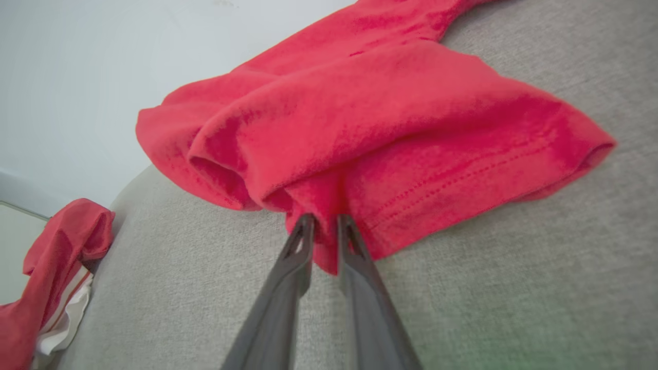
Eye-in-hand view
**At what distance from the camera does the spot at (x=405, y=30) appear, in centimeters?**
14 cm

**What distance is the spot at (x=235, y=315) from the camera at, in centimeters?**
13 cm

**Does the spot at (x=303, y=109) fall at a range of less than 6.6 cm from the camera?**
no

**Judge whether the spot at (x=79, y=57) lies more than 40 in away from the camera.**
no

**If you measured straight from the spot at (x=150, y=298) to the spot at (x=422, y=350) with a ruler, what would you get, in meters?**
0.19 m

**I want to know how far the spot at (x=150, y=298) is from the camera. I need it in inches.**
7 in

